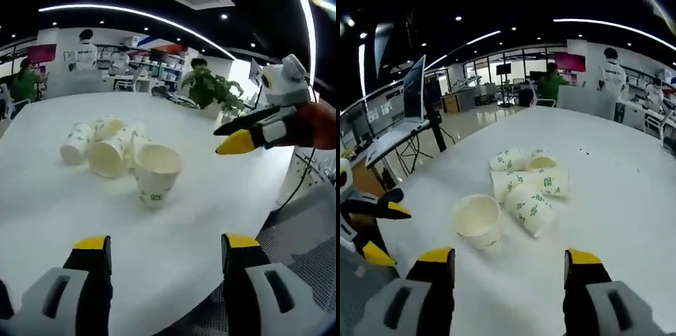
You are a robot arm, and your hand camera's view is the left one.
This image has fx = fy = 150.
[request] Find the distance between the spot at pixel (147, 200) and the camera. Use cm.
[reply] 22.9
[request] Find the distance between the spot at pixel (85, 217) and the camera. Use cm.
[reply] 19.9
[request] Find the distance between the spot at pixel (120, 67) and the camera. Use cm.
[reply] 297.6
[request] Find the distance between the spot at pixel (82, 234) and the camera. Use cm.
[reply] 17.6
[request] Find the distance between the spot at pixel (244, 76) and the camera. Use cm.
[reply] 437.9
[request] Find the distance between the spot at pixel (121, 284) and the camera. Use cm.
[reply] 13.7
